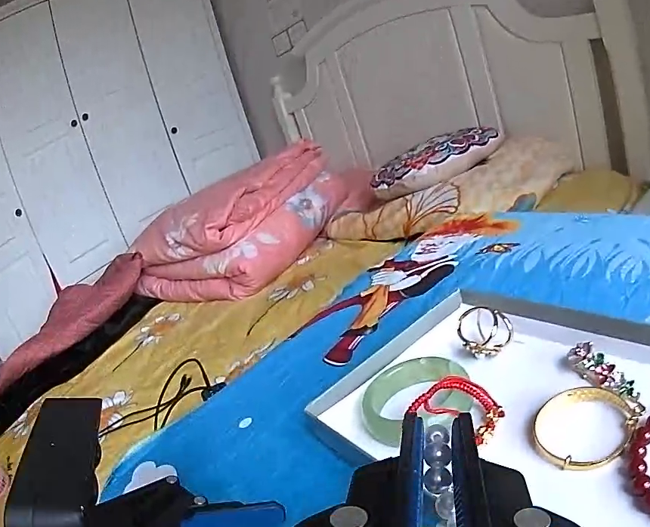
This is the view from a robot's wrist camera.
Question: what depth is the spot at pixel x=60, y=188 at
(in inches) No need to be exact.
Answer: 77 in.

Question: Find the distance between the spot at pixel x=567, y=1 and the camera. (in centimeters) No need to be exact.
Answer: 96 cm.

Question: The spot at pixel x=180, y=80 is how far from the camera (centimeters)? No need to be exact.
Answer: 221 cm.

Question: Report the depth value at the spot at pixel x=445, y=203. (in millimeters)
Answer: 1024 mm.

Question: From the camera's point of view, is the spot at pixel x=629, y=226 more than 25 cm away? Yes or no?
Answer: Yes.

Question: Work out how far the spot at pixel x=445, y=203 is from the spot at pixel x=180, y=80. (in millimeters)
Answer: 1777 mm.

